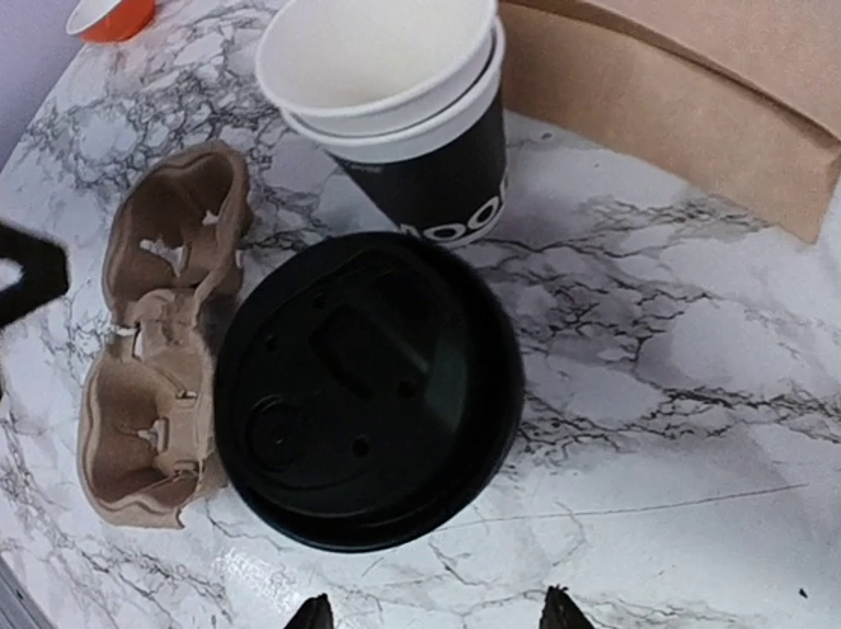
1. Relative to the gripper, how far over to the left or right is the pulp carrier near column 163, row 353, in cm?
14 left
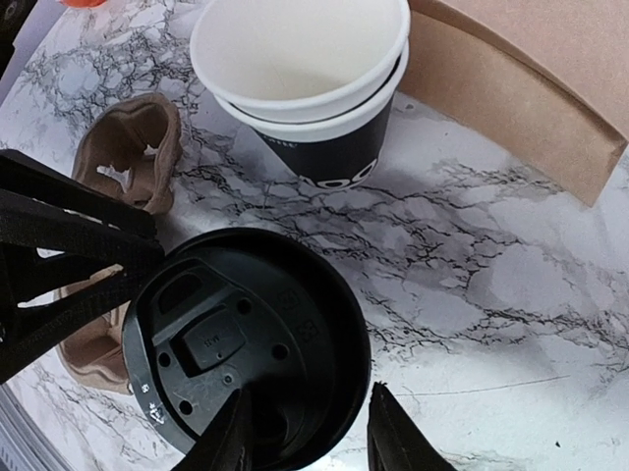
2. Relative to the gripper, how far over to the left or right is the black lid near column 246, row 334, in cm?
2 left
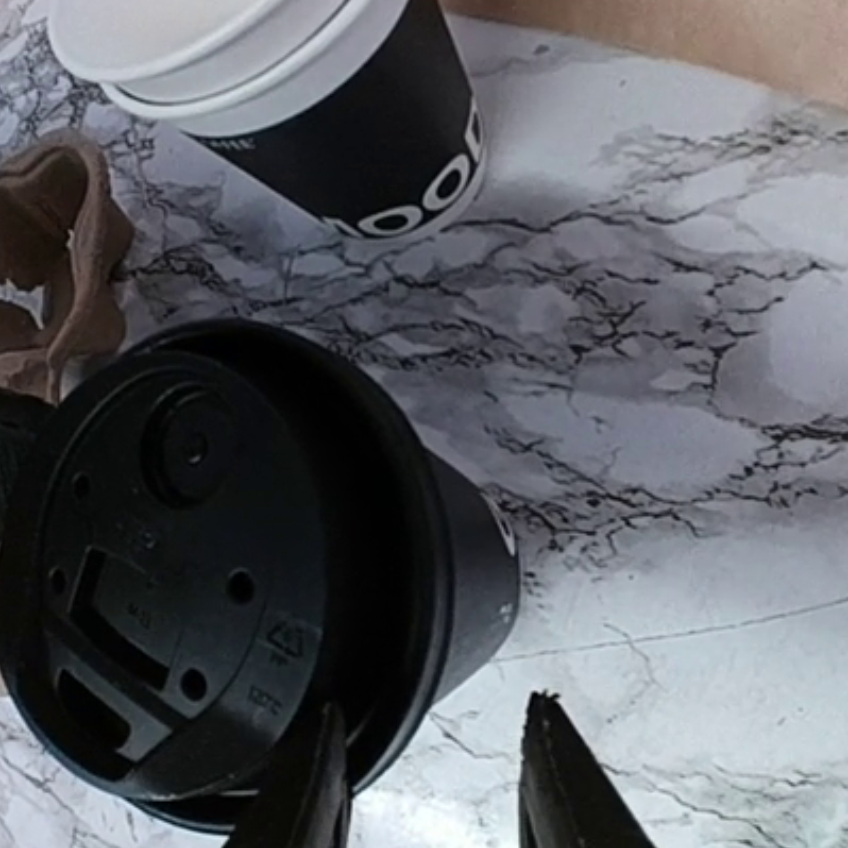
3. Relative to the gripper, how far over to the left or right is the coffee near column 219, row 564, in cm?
3 left
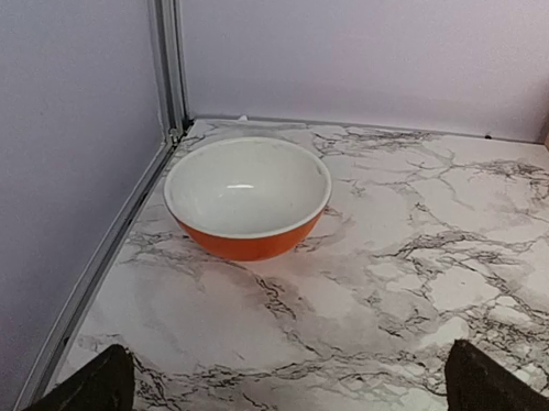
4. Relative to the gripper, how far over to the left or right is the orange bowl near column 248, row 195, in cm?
3 left
